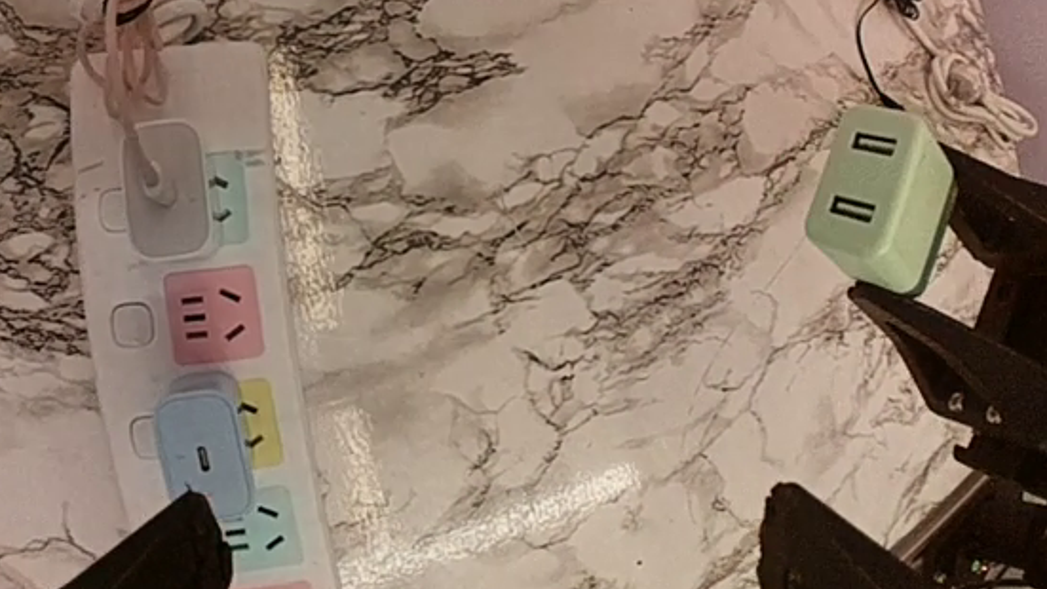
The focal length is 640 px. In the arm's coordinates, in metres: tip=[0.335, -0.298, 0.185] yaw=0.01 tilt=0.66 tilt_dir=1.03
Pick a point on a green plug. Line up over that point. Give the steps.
Green plug: pixel (884, 196)
Going straight down, the gripper lands at: (335, 378)
Offset right in the picture: about 0.103 m
Offset up in the picture: about 0.057 m
Picture right, in the arm's axes = (cos(yaw), sin(yaw)) = (cos(0.01), sin(0.01)) = (1.000, 0.010)
Picture up, in the arm's axes = (-sin(yaw), cos(yaw)) = (-0.010, 1.000)
Move = offset right * picture right + offset up * picture up = 0.103 * (1.000, 0.010) + 0.057 * (-0.010, 1.000) = (0.102, 0.058) m
Goal = tip + move = (0.335, -0.298) + (0.102, 0.058) = (0.437, -0.240) m
Length of the move = sqrt(0.102^2 + 0.058^2) = 0.117 m
Lined up before the move (within 0.02 m)? 0.117 >= 0.02, so no
